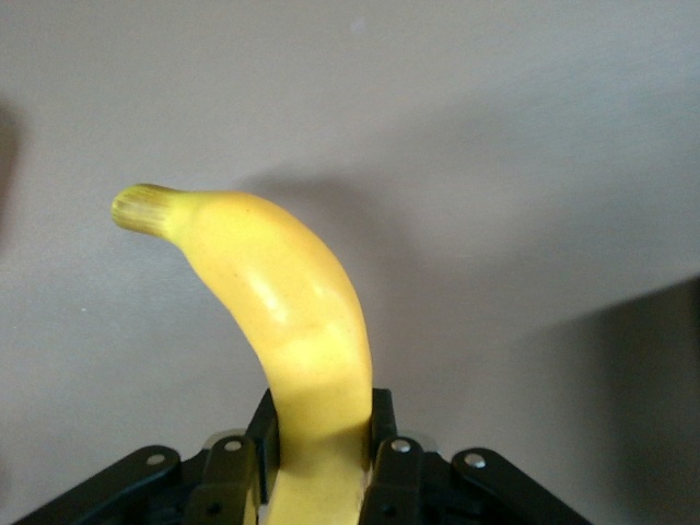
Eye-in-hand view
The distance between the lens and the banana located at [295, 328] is 5.1 inches.
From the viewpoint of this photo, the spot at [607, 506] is 9.3 inches away.
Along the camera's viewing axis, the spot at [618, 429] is 9.0 inches out.
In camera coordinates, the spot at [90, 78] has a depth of 8.5 inches.
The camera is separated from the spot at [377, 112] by 8.3 inches.
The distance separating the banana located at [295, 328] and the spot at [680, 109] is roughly 8.3 inches.
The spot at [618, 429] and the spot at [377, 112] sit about 8.4 inches from each other.
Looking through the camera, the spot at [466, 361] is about 9.0 inches away.
